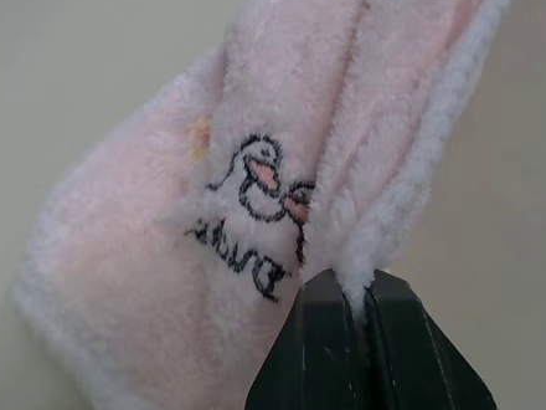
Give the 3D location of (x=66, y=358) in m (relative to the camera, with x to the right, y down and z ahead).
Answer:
(-0.056, 0.041, 0.132)

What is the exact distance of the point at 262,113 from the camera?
13.3 cm

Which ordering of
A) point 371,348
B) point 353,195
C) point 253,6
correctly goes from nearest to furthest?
point 371,348 → point 353,195 → point 253,6

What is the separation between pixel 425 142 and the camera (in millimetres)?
109

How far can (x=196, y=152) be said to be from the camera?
0.477 feet

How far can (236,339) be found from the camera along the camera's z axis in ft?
0.378

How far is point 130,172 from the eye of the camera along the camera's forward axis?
15.1cm

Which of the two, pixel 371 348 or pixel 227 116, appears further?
pixel 227 116

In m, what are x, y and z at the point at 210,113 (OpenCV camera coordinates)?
(-0.018, -0.027, 0.149)

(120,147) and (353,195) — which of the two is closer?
(353,195)

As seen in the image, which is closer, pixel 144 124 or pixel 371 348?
pixel 371 348

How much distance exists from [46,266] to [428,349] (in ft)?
0.378

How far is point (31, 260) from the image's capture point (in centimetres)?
14.5

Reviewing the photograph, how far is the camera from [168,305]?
0.420 feet

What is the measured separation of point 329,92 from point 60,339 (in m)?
0.098

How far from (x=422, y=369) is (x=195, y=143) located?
102 mm

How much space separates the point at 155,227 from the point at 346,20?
0.255 feet

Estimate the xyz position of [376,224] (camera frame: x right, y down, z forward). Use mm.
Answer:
(21, 4, 98)

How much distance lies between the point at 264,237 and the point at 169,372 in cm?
4.1

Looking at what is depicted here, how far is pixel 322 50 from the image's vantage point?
0.135 meters

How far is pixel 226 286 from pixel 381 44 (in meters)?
0.073

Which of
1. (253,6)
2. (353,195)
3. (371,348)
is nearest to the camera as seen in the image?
(371,348)

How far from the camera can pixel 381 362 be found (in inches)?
2.56
